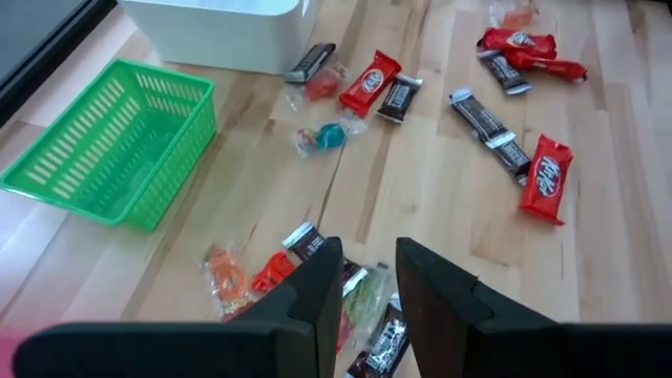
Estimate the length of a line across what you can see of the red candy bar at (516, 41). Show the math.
Actual size ≈ 8.3 cm
Edges: (482, 37), (556, 47)
Size in the image = sqrt((556 - 482)^2 + (47 - 37)^2) = 75 px
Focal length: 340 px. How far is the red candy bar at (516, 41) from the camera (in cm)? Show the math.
Depth = focal length * actual size / size in the image = 340 * 8.3 / 75 = 37.6 cm
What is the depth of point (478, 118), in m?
0.354
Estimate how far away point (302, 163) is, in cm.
33.5
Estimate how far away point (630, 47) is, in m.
0.419
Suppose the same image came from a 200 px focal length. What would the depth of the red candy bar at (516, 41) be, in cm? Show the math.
Depth = focal length * actual size / size in the image = 200 * 8.3 / 75 = 22.1 cm
